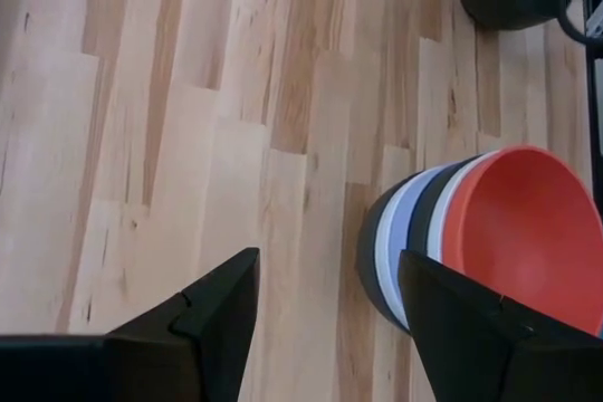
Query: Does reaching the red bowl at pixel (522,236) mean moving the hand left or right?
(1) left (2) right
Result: 2
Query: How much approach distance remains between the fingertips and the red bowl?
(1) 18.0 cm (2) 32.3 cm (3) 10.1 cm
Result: 1
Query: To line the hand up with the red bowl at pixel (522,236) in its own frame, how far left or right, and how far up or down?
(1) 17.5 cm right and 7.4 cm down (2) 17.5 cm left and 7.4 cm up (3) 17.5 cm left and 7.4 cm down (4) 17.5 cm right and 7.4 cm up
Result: 1
